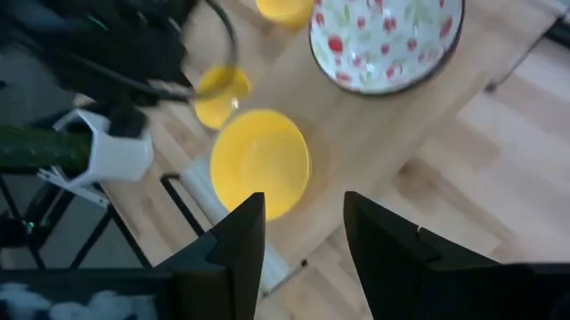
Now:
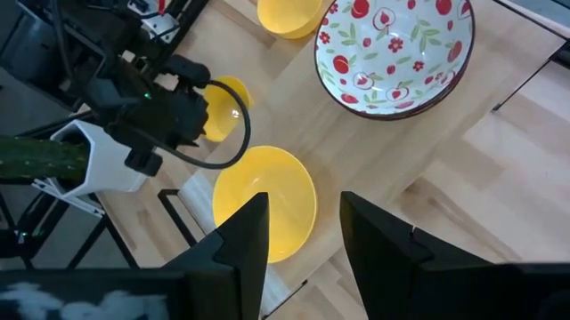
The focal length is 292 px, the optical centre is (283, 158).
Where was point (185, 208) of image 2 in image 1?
[187, 192]
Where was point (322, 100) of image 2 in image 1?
[319, 81]
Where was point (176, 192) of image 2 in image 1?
[178, 176]
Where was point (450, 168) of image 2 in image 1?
[447, 149]
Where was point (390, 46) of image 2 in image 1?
[384, 26]
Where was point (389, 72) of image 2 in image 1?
[383, 51]
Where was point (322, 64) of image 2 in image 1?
[317, 45]
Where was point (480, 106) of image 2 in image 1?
[473, 83]
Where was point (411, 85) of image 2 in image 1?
[405, 63]
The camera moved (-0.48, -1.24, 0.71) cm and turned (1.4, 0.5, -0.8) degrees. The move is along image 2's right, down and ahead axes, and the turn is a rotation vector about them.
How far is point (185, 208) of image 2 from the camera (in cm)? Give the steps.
Same point in image 1: (187, 192)
Lens distortion: small
With the camera's turn undone = (187, 192) rotated by (-1.4, -0.5, 0.8) degrees = (183, 198)
Disparity in y = 198 - 208 = -10 px
Pixels from centre = 198 - 158 = 40 px
Depth = (focal length × move down - pixels from centre × move ahead) / disparity = (292 × (-1.24) - 40 × 0.71) / (-10) = (-362.08 - 28.4) / (-10) = -390.48 / (-10) = 39.0 cm
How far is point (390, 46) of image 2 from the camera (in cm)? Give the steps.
Same point in image 1: (384, 26)
Lens distortion: small
With the camera's turn undone = (384, 26) rotated by (-1.4, -0.5, 0.8) degrees = (382, 36)
Disparity in y = 36 - 46 = -10 px
Pixels from centre = 36 - 158 = -122 px
Depth = (focal length × move down - pixels from centre × move ahead) / disparity = (292 × (-1.24) - (-122) × 0.71) / (-10) = (-362.08 - (-86.62)) / (-10) = -275.46 / (-10) = 27.5 cm
